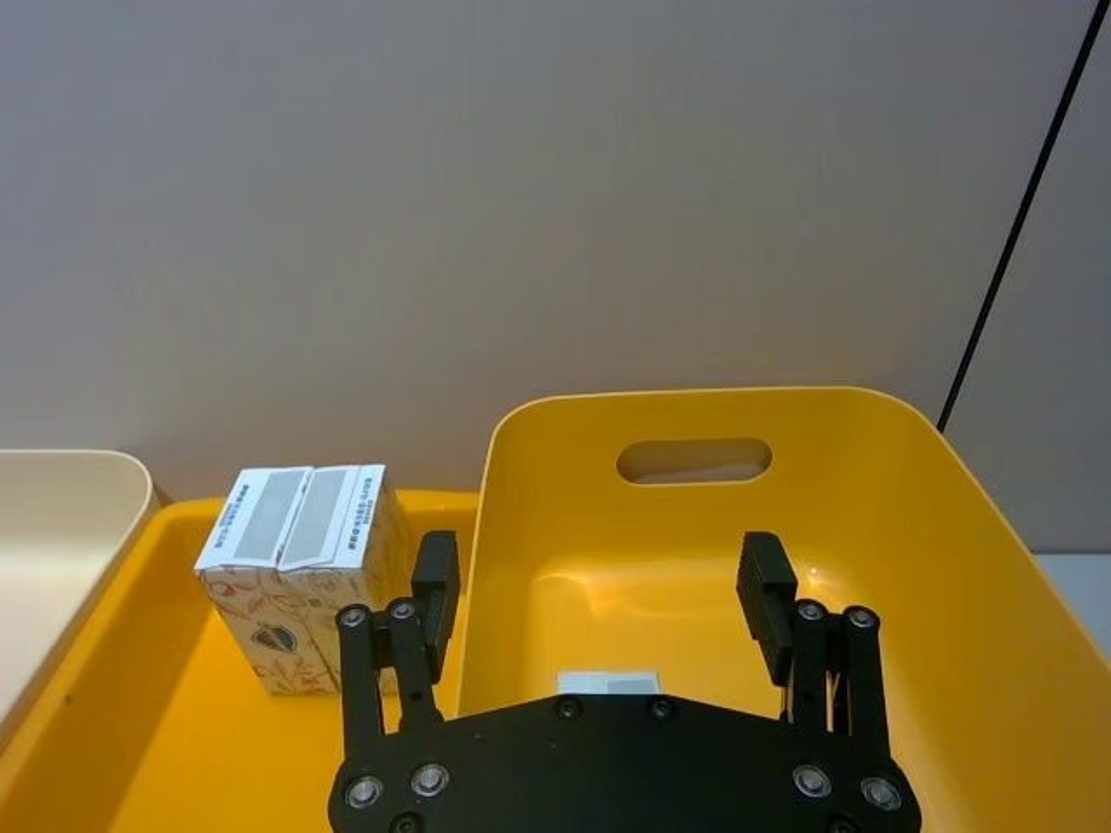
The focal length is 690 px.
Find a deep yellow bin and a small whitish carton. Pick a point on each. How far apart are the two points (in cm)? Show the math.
Deep yellow bin: pixel (599, 571), depth ~ 38.9 cm
Small whitish carton: pixel (236, 564), depth ~ 27.6 cm
Gap across the image ~ 15.7 cm
Depth gap = 38.9 - 27.6 = 11.3 cm
Total distance = sqrt(gap across the image**2 + depth gap**2) = sqrt(15.7**2 + 11.3**2) = 19.3 cm
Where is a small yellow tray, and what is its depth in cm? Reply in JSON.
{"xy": [151, 733], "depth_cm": 32.3}
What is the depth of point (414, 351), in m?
0.332
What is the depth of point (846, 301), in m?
0.306
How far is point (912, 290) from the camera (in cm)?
30.1
